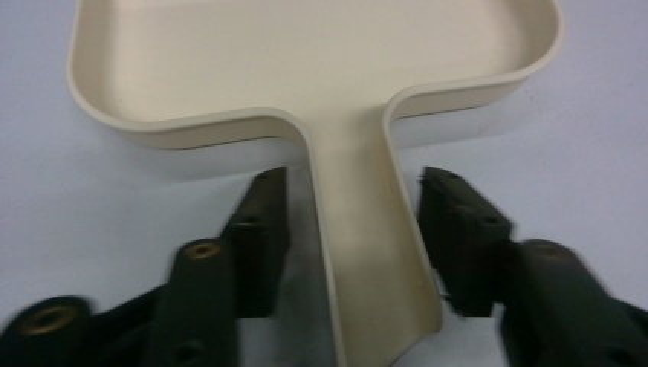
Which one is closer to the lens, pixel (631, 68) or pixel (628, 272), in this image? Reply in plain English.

Looks like pixel (628, 272).

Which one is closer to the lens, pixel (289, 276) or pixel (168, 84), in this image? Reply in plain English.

Looks like pixel (289, 276).

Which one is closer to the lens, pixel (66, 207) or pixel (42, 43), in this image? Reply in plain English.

Looks like pixel (66, 207).

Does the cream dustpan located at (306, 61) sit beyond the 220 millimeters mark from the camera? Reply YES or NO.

NO

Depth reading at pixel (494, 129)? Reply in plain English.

About 123 millimeters.

